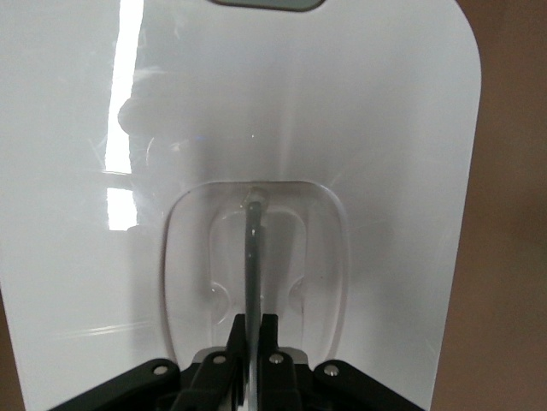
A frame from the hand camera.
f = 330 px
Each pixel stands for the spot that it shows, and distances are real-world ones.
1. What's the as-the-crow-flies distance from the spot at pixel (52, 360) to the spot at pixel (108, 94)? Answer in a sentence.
The vector from the spot at pixel (52, 360) to the spot at pixel (108, 94) has a length of 15.4 centimeters.
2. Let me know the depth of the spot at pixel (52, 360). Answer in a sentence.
The estimated depth of the spot at pixel (52, 360) from the camera is 18.9 centimeters.
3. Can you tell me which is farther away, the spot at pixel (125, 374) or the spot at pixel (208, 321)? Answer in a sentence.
Seen from the camera, of the spot at pixel (125, 374) and the spot at pixel (208, 321) the further one is the spot at pixel (208, 321).
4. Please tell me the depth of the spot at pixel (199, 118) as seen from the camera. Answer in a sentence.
Along the camera's viewing axis, the spot at pixel (199, 118) is 17.5 centimeters out.
